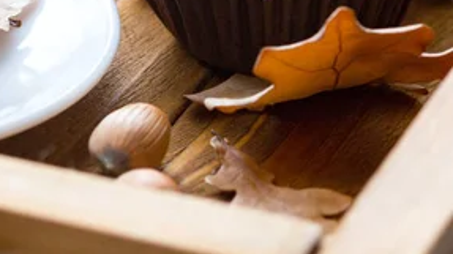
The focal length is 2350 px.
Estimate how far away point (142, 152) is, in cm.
49.7
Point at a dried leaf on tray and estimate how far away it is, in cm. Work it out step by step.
Position in the image: (269, 193)
Opposite edges: (218, 168), (338, 216)
Size in the image = sqrt((338 - 218)**2 + (216 - 168)**2) = 129 px
Actual size ~ 2.7 cm
Depth = focal length * actual size / size in the image = 2350 * 2.7 / 129 = 49.2 cm
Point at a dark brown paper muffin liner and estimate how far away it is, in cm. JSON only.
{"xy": [261, 11], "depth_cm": 51.9}
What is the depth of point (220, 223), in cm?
42.9
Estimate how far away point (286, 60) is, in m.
0.50
